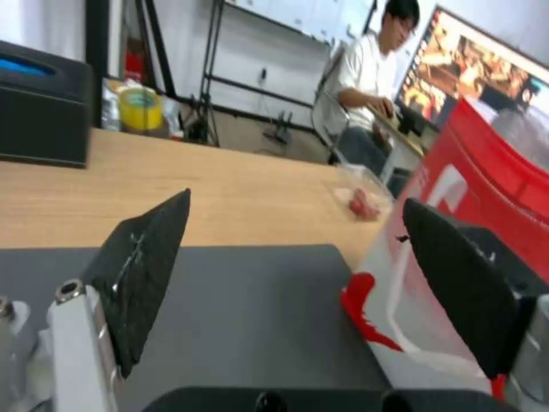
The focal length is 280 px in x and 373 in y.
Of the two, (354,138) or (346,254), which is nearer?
(346,254)

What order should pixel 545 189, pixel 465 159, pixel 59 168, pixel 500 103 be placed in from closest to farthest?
pixel 545 189 → pixel 465 159 → pixel 59 168 → pixel 500 103

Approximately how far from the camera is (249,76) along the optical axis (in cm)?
302.5

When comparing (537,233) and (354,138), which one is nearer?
(537,233)

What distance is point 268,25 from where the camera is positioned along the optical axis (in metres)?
2.842

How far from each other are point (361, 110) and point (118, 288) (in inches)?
80.32

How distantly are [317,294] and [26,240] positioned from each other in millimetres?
413

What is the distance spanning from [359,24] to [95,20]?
3038 mm

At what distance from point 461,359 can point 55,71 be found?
2.086ft

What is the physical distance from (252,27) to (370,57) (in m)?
1.334

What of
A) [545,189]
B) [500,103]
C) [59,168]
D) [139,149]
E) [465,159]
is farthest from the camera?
[500,103]

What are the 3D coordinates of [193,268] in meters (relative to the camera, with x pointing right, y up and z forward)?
(-0.120, -0.067, 0.408)

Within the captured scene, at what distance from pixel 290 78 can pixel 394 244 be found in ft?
10.128

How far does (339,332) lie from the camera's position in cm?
43.0

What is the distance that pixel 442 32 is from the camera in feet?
4.161

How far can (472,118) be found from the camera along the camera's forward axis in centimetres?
25.9

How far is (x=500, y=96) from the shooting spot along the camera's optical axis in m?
1.233

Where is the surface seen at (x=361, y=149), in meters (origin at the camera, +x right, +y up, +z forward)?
(0.588, 0.296, 1.880)

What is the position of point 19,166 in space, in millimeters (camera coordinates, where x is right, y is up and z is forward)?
(-390, 47, 419)

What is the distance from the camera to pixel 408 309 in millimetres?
330

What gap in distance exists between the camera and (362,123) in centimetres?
195.2

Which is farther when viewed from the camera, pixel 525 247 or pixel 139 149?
pixel 139 149

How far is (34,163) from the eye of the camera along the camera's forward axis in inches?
16.99
